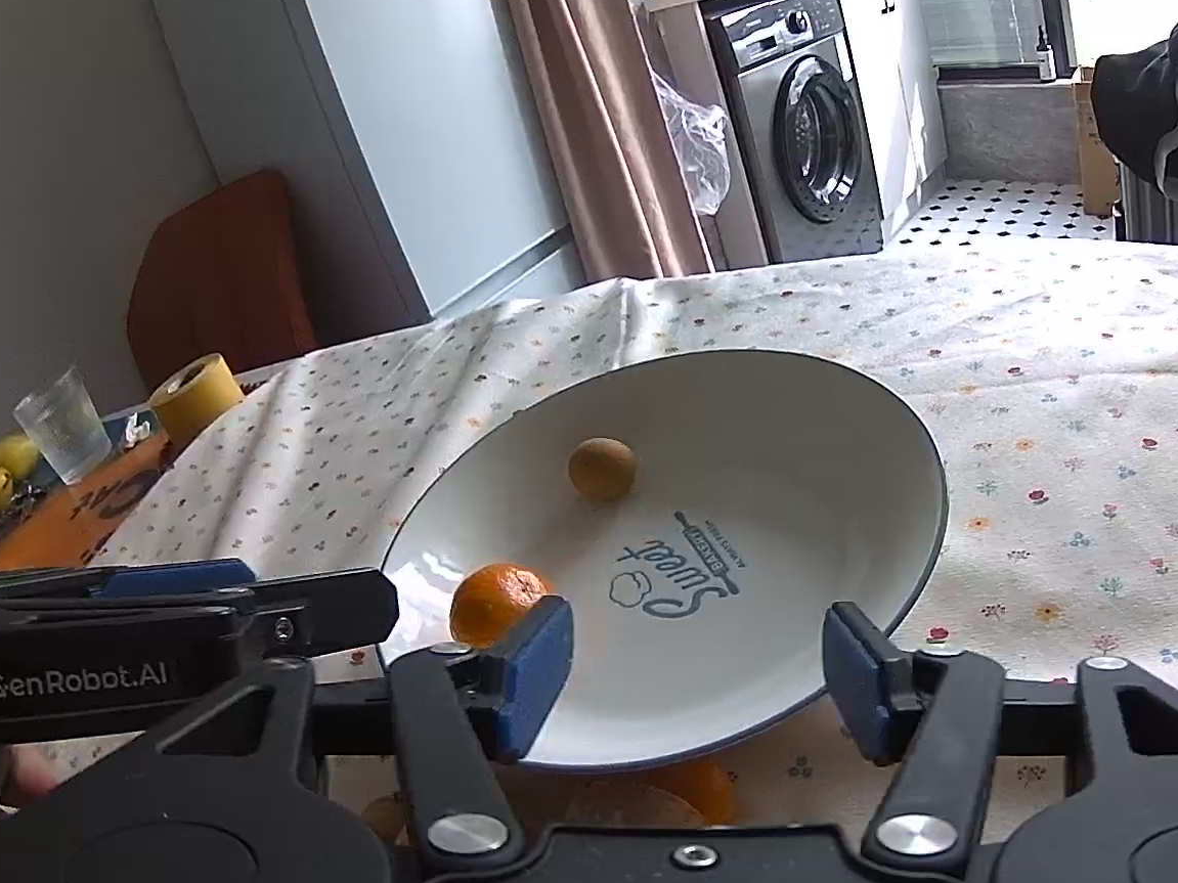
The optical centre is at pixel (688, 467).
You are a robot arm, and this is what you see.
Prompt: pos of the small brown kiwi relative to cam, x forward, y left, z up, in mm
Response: 322, 38, -16

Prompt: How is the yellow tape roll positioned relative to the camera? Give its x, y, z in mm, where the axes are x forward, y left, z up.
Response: 533, 407, 28

